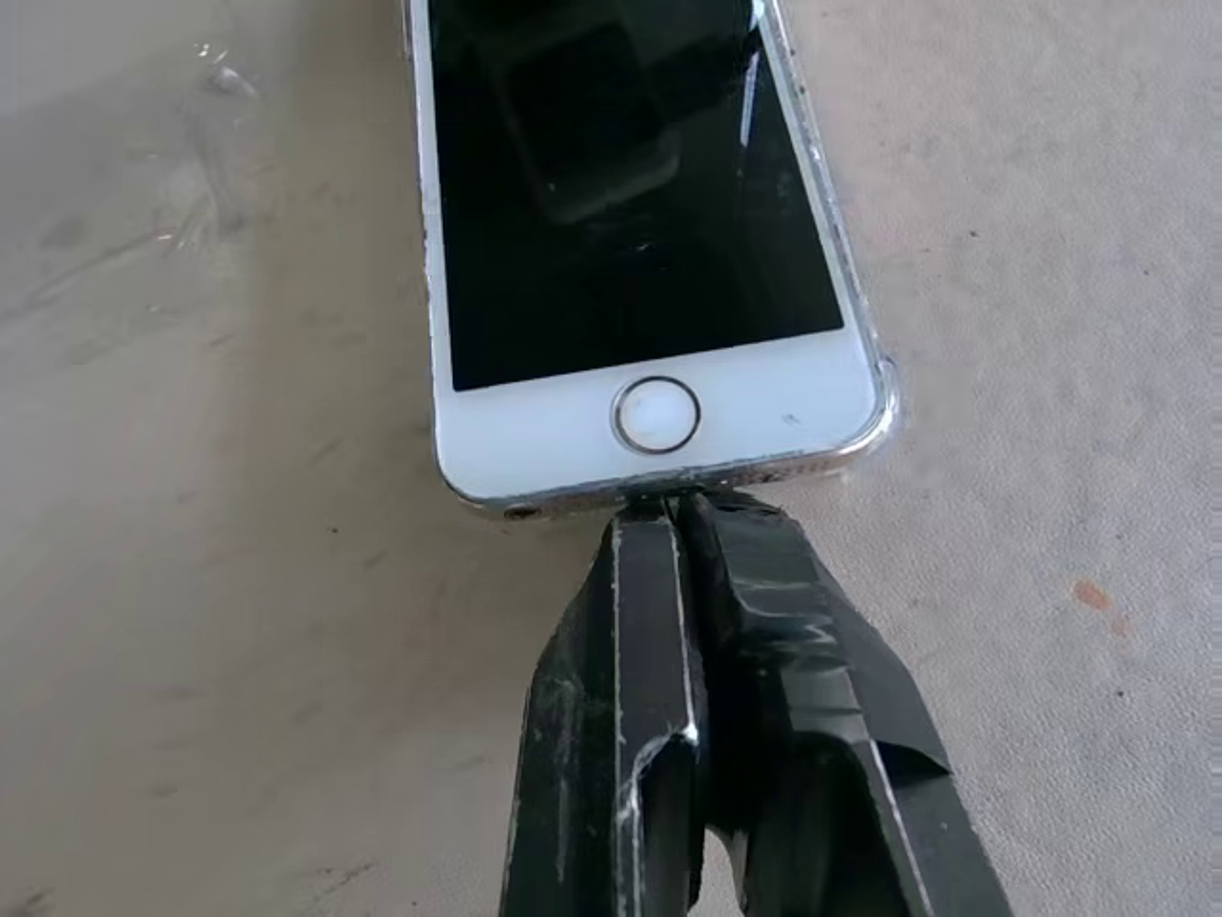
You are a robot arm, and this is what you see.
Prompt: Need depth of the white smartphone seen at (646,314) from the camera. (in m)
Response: 0.103 m

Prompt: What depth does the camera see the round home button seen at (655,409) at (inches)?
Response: 3.9 in

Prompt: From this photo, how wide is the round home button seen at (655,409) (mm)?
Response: 11 mm

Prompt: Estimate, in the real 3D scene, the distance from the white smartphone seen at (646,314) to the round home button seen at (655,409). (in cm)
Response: 1.4 cm

